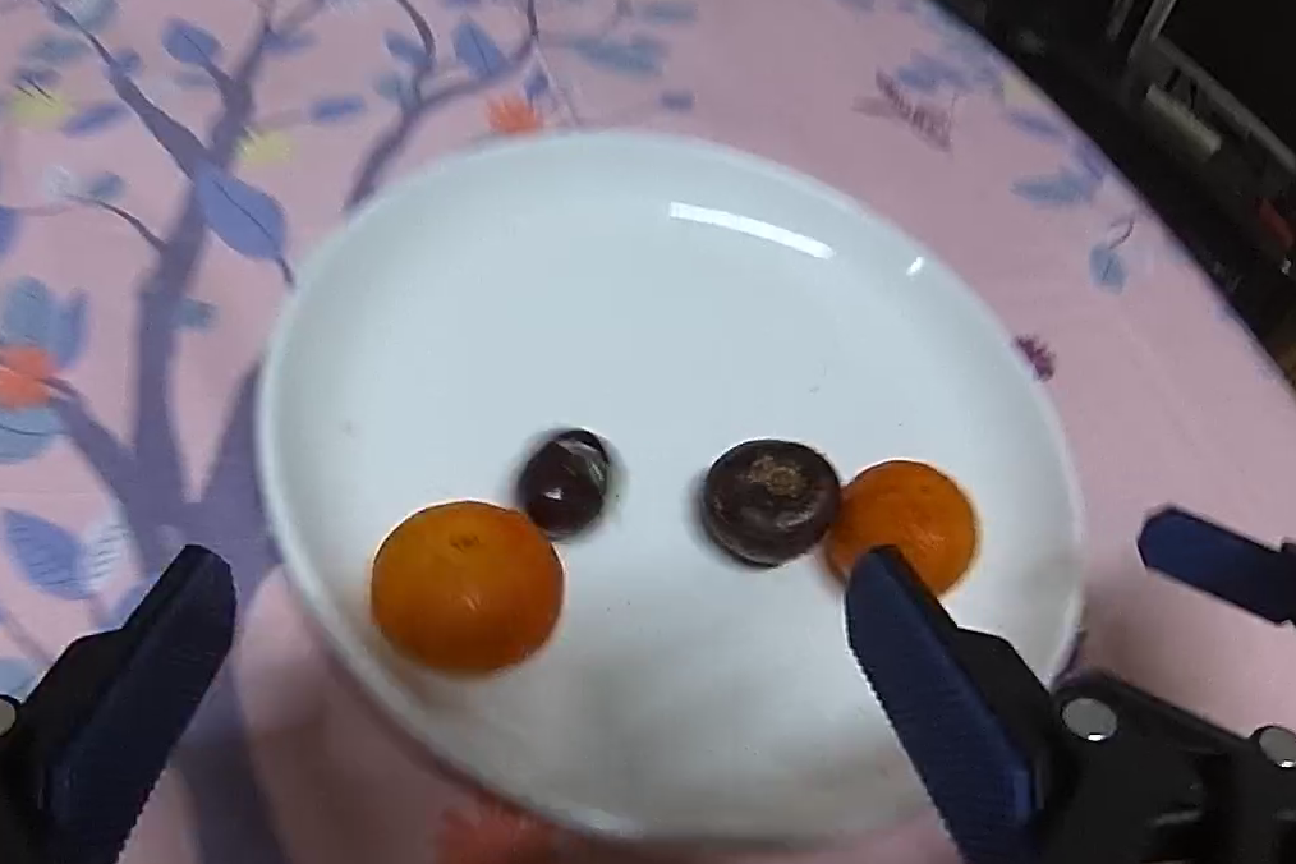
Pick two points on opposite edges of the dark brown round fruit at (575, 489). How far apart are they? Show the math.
Physical span ≈ 2.5 cm
Endpoints: (535, 449), (601, 515)
Apparent span = √((601 − 535)² + (515 − 449)²) = 93 px
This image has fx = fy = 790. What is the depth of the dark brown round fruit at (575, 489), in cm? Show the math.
Depth = focal length × physical span ÷ apparent span = 790 × 2.5 ÷ 93 = 21.2 cm
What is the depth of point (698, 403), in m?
0.25
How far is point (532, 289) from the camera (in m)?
0.27
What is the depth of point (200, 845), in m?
0.14
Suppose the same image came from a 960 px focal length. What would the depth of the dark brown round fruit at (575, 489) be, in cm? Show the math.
Depth = focal length × physical span ÷ apparent span = 960 × 2.5 ÷ 93 = 25.8 cm
